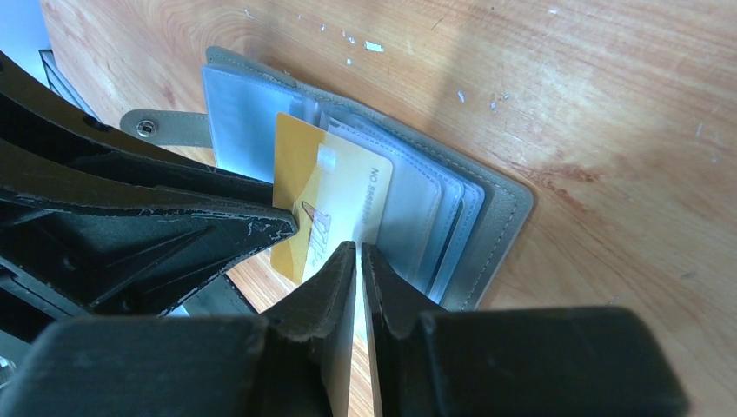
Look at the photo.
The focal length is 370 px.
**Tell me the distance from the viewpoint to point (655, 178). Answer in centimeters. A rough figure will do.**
9 cm

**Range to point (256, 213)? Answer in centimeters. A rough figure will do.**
15 cm

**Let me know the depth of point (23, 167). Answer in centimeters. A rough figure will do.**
11 cm

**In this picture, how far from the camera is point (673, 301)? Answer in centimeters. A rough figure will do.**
9 cm

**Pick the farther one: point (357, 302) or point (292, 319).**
Point (357, 302)

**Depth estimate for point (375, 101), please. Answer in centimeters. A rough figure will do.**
14 cm

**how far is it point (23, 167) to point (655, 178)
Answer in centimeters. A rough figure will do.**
17 cm

